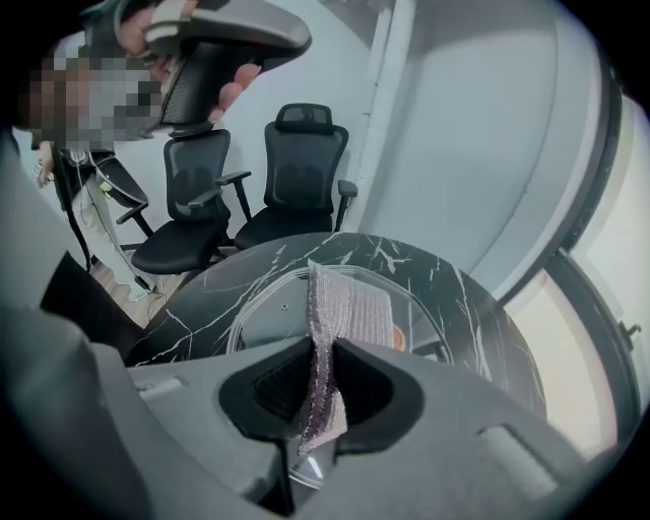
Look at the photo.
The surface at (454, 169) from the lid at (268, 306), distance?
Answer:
705 mm
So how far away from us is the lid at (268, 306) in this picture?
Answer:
217 mm
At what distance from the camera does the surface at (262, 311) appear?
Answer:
210 mm
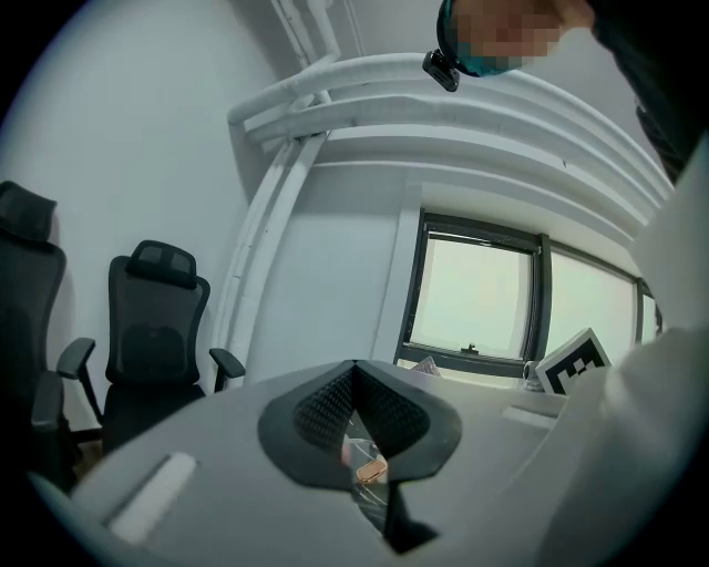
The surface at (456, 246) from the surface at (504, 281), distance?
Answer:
411 mm
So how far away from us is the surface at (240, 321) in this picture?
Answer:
650 mm
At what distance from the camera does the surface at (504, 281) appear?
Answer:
895 mm
